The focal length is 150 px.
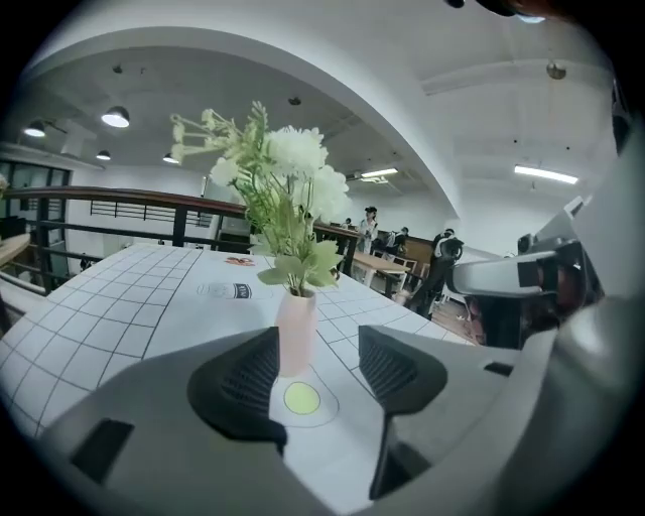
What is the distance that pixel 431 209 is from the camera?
3.664 metres

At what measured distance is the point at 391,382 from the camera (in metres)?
0.061

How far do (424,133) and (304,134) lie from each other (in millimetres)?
2630

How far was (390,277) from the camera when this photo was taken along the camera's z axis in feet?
4.120

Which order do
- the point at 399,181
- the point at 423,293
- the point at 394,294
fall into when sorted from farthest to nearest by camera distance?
1. the point at 399,181
2. the point at 394,294
3. the point at 423,293

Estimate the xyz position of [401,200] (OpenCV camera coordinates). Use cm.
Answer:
(251.9, -180.4, 433.6)

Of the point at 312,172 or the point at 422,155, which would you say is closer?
the point at 312,172

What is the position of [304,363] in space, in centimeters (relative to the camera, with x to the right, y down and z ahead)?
(-2.4, 15.1, 18.9)

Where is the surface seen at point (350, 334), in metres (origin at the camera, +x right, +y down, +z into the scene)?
(0.062, 0.171, 0.312)

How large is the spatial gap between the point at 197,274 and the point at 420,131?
8.826 feet

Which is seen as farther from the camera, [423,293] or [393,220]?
[393,220]

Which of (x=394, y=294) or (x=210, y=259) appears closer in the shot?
(x=210, y=259)

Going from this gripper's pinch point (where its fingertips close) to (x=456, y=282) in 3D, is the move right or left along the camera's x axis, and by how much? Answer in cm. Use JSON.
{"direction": "right", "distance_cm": 9.8}

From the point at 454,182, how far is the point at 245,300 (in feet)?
13.502

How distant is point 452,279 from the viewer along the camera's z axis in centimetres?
10.2

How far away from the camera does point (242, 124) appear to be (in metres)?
2.799

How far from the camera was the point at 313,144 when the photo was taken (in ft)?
0.440

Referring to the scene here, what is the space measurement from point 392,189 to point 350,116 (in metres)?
2.902

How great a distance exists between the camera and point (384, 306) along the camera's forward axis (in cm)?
48.4

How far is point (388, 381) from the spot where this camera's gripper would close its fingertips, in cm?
5.5

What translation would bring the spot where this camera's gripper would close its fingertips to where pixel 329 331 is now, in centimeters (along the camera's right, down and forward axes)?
(0.7, 10.7, 19.8)

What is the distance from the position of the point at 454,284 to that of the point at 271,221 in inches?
7.26

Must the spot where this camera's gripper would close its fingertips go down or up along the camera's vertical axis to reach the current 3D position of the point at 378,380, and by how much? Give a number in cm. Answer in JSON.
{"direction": "down", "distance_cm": 1.9}

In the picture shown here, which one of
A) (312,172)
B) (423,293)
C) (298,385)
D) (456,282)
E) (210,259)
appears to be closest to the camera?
(456,282)

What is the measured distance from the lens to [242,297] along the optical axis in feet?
1.145

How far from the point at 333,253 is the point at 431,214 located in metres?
4.801

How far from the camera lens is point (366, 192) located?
519.3 centimetres
